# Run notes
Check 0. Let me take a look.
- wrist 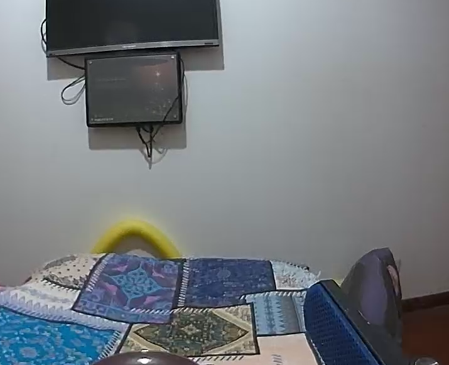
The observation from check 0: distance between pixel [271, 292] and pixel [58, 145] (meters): 1.2
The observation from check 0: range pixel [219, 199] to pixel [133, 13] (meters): 0.9
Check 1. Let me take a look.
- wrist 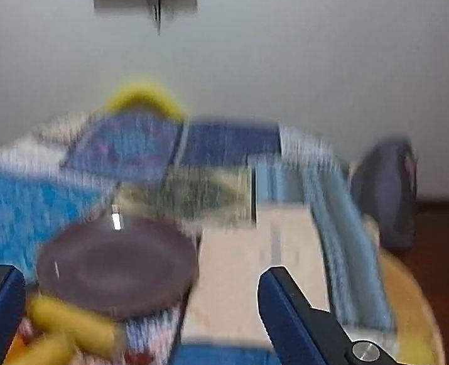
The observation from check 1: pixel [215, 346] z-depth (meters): 0.4
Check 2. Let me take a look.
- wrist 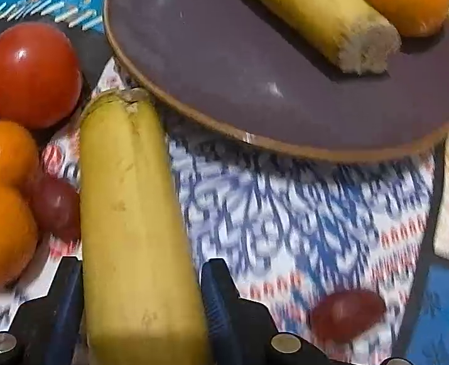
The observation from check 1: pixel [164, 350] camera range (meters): 0.4
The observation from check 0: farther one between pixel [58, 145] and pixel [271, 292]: pixel [58, 145]
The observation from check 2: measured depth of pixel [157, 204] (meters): 0.1
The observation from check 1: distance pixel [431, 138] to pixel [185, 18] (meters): 1.2
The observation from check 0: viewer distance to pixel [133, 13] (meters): 1.4
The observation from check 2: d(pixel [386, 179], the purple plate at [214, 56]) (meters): 0.1
